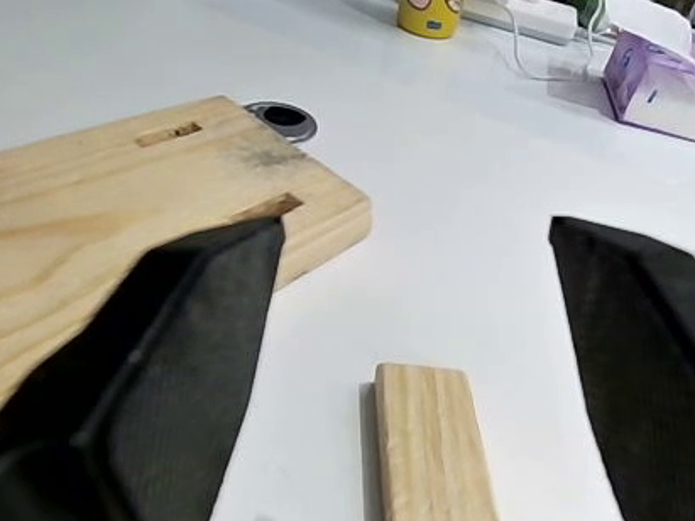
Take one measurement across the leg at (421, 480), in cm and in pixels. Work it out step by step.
Physical span ≈ 3.6 cm
Opposite edges: (381, 484), (489, 476)
Span in the image = sqrt((489 - 381)^2 + (484 - 476)^2) = 108 px
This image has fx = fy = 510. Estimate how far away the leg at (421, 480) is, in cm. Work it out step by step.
Depth = focal length * physical span / span in the image = 510 * 3.6 / 108 = 17.0 cm
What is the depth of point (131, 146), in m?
0.269
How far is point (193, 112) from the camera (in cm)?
30.5
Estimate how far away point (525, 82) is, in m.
0.523
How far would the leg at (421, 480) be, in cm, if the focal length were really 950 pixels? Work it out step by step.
Depth = focal length * physical span / span in the image = 950 * 3.6 / 108 = 31.7 cm
